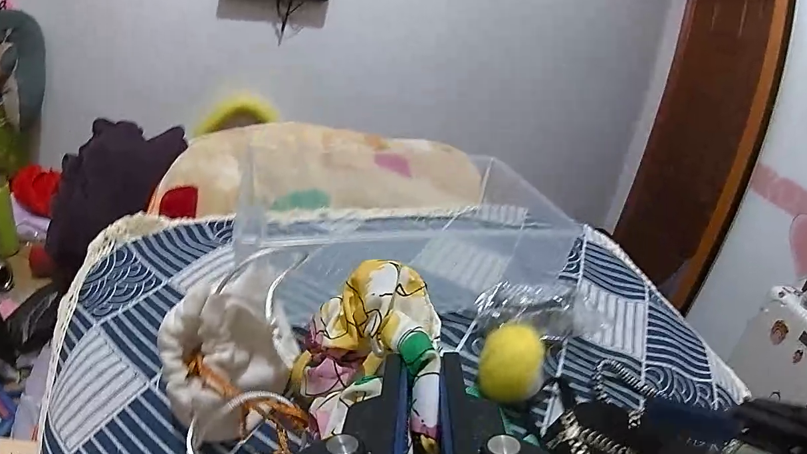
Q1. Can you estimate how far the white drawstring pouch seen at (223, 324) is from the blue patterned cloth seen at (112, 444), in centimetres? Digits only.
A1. 10.5

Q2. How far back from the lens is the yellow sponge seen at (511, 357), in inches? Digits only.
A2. 8.9

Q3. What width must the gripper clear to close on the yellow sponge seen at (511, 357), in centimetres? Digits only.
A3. 3.7

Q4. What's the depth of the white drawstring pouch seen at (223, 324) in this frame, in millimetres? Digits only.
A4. 185

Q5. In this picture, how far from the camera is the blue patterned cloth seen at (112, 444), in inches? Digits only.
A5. 6.4

